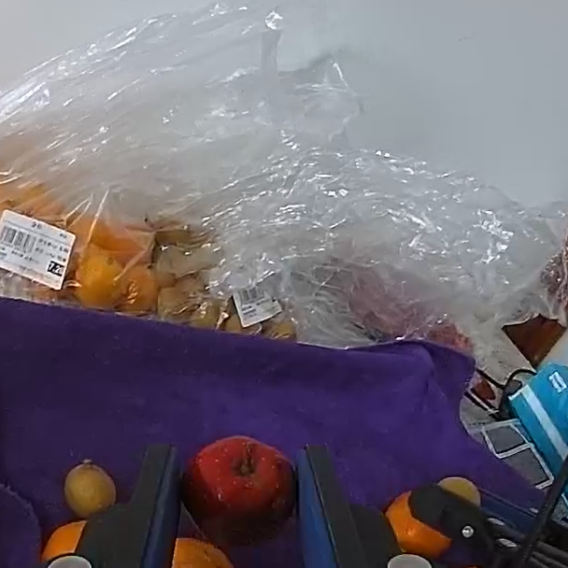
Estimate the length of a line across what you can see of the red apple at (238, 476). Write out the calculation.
Real span ~ 2.3 cm
Edges: (238, 436), (238, 545)
Span in the image = 545 - 436 = 109 px
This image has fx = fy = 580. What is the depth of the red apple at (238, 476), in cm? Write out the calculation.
Distance from the camera = focal length * real span / span in the image = 580 * 2.3 / 109 = 12.2 cm
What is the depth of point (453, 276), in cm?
40.1
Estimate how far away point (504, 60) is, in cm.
47.9
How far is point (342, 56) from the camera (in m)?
0.438
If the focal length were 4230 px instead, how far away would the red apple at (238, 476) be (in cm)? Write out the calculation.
Distance from the camera = focal length * real span / span in the image = 4230 * 2.3 / 109 = 89.3 cm
